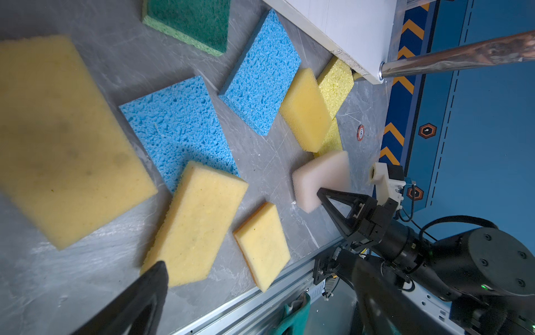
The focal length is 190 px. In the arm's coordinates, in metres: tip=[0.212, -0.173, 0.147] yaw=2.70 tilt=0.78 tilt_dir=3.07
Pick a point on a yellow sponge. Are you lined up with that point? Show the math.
Yellow sponge: at (210, 191)
Going straight down, the gripper lands at: (181, 208)
Offset right in the picture ≈ 0.027 m
Offset up in the picture ≈ 0.008 m
Picture right, in the arm's axes = (cos(yaw), sin(yaw)) = (cos(2.70), sin(2.70)) = (-0.904, 0.427)
Picture up, in the arm's axes = (-sin(yaw), cos(yaw)) = (-0.427, -0.904)
Move = offset right · picture right + offset up · picture up = 0.027 · (-0.904, 0.427) + 0.008 · (-0.427, -0.904) = (-0.028, 0.004) m
Target = tip + move = (0.212, -0.173) + (-0.028, 0.004) = (0.184, -0.169) m
Distance to move = √((-0.028)² + 0.004²) = 0.028 m
Lined up (within 0.02 m)? 0.028 ≥ 0.02, so no
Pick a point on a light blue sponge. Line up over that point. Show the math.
Light blue sponge: at (259, 80)
Going straight down, the gripper lands at: (181, 208)
Offset right in the picture ≈ 0.108 m
Offset up in the picture ≈ 0.115 m
Picture right, in the arm's axes = (cos(yaw), sin(yaw)) = (cos(2.70), sin(2.70)) = (-0.904, 0.427)
Picture up, in the arm's axes = (-sin(yaw), cos(yaw)) = (-0.427, -0.904)
Move = offset right · picture right + offset up · picture up = 0.108 · (-0.904, 0.427) + 0.115 · (-0.427, -0.904) = (-0.147, -0.058) m
Target = tip + move = (0.212, -0.173) + (-0.147, -0.058) = (0.065, -0.231) m
Distance to move = √((-0.147)² + (-0.058)²) = 0.158 m
Lined up before the move (within 0.02 m)? 0.158 ≥ 0.02, so no
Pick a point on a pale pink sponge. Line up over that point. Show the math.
Pale pink sponge: at (326, 172)
Going straight down, the gripper lands at: (181, 208)
Offset right in the picture ≈ 0.252 m
Offset up in the picture ≈ -0.014 m, ignoring height (the point only appears above the landing spot because of the viewpoint)
Picture right, in the arm's axes = (cos(yaw), sin(yaw)) = (cos(2.70), sin(2.70)) = (-0.904, 0.427)
Picture up, in the arm's axes = (-sin(yaw), cos(yaw)) = (-0.427, -0.904)
Move = offset right · picture right + offset up · picture up = 0.252 · (-0.904, 0.427) + (-0.014) · (-0.427, -0.904) = (-0.222, 0.120) m
Target = tip + move = (0.212, -0.173) + (-0.222, 0.120) = (-0.010, -0.053) m
Distance to move = √((-0.222)² + 0.120²) = 0.252 m
Lined up before the move (within 0.02 m)? 0.252 ≥ 0.02, so no
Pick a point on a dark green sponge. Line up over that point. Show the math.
Dark green sponge: at (194, 21)
Going straight down, the gripper lands at: (181, 208)
Offset right in the picture ≈ 0.029 m
Offset up in the picture ≈ 0.150 m
Picture right, in the arm's axes = (cos(yaw), sin(yaw)) = (cos(2.70), sin(2.70)) = (-0.904, 0.427)
Picture up, in the arm's axes = (-sin(yaw), cos(yaw)) = (-0.427, -0.904)
Move = offset right · picture right + offset up · picture up = 0.029 · (-0.904, 0.427) + 0.150 · (-0.427, -0.904) = (-0.090, -0.123) m
Target = tip + move = (0.212, -0.173) + (-0.090, -0.123) = (0.122, -0.296) m
Distance to move = √((-0.090)² + (-0.123)²) = 0.152 m
Lined up before the move (within 0.02 m)? 0.152 ≥ 0.02, so no
